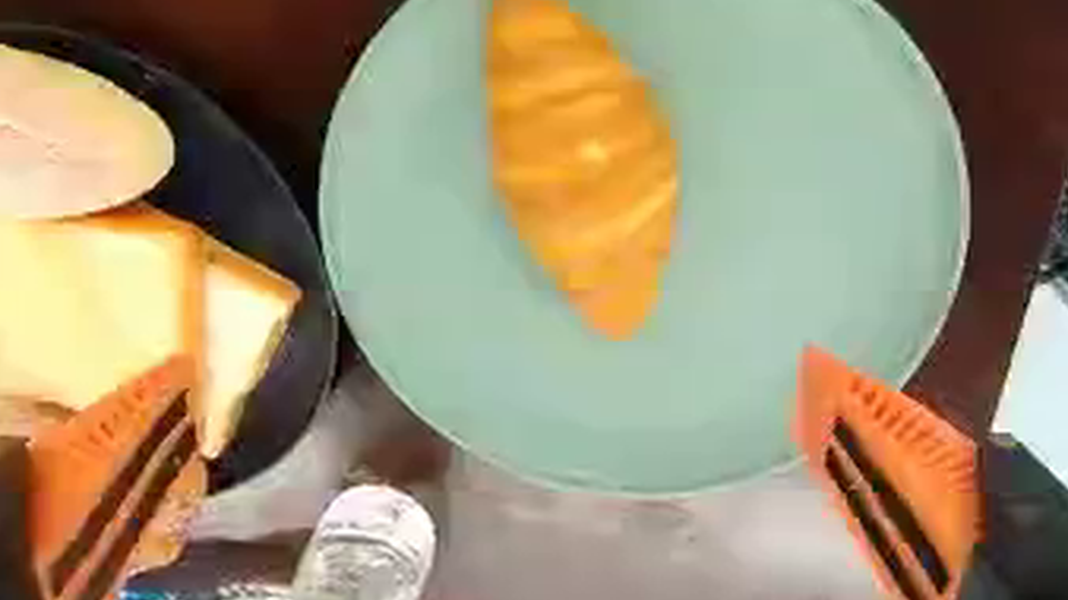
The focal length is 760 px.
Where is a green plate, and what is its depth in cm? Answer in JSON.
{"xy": [823, 165], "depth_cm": 29.1}
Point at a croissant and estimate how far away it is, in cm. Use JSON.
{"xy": [582, 143], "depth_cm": 26.3}
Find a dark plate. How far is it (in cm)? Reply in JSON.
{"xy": [225, 187], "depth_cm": 34.1}
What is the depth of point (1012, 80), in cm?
27.4
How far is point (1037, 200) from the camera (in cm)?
28.9
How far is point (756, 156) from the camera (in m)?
0.29
